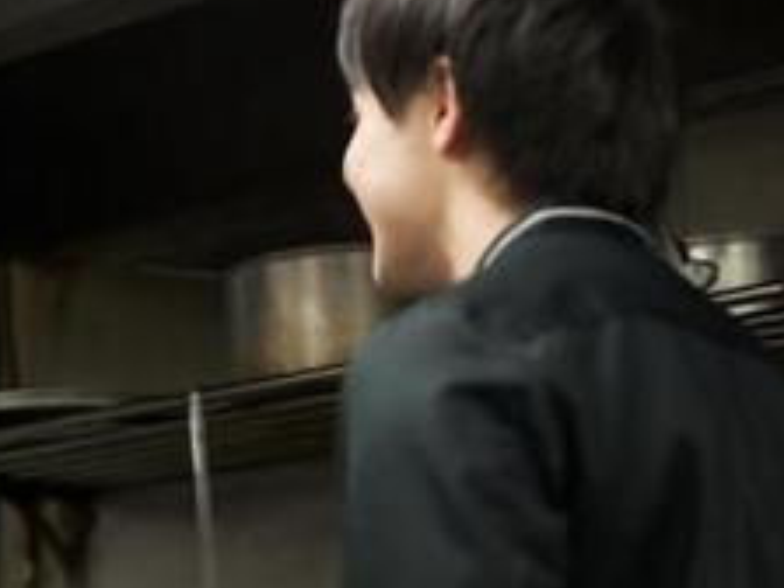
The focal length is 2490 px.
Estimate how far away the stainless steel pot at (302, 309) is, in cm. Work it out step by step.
Endpoints: (225, 309), (379, 309)
Actual span ≈ 14.8 cm
Span in pixels = 379 - 225 = 154 px
Depth = focal length * actual span / span in pixels = 2490 * 14.8 / 154 = 239.3 cm
